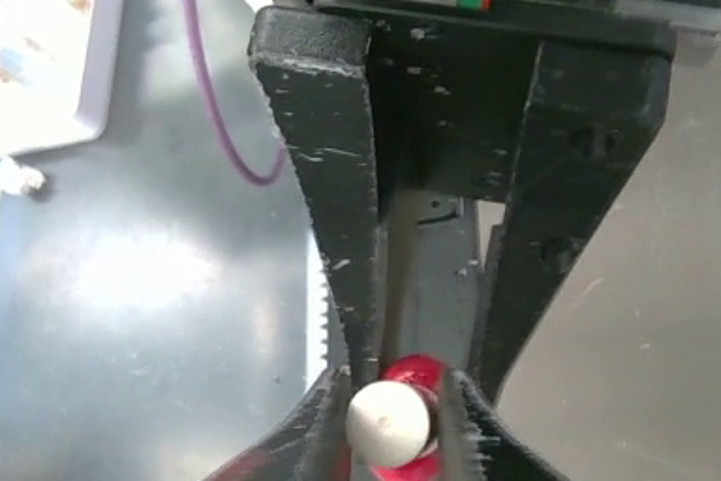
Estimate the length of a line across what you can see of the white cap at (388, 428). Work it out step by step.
Real size: about 1.6 cm
Endpoints: (388, 382), (388, 468)
Size in pixels = 468 - 382 = 86 px
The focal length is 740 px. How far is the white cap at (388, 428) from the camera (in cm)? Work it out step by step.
Depth = focal length * real size / size in pixels = 740 * 1.6 / 86 = 13.8 cm
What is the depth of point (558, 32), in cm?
11.8
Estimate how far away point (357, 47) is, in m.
0.120
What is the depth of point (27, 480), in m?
0.594
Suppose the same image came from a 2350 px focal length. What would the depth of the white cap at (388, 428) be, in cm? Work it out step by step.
Depth = focal length * real size / size in pixels = 2350 * 1.6 / 86 = 43.7 cm
